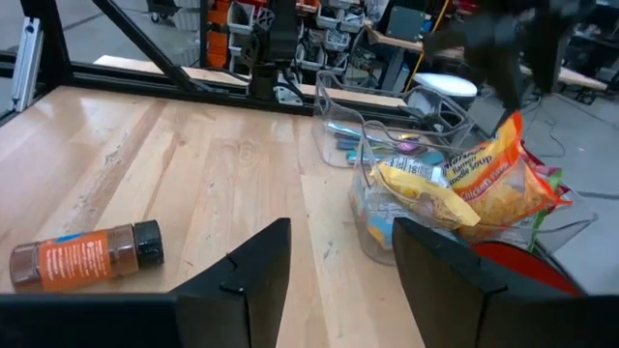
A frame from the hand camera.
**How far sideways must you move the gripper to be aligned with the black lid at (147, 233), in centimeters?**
Close to 16.2 cm left.

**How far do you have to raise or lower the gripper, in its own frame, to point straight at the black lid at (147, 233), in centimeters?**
It's 9.5 cm down.

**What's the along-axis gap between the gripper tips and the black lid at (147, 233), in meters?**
0.152 m.

